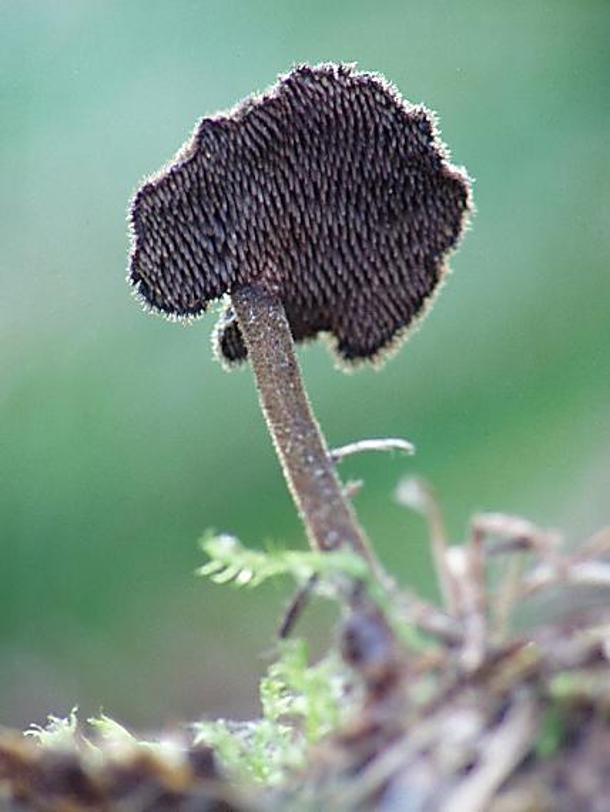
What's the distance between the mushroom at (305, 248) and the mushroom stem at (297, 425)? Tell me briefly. They're about 10 mm apart.
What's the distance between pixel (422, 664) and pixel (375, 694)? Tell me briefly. They're about 2 mm apart.
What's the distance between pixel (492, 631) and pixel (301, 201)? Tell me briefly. They're about 28 mm apart.
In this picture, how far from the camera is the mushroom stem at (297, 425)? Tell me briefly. Approximately 67 mm.
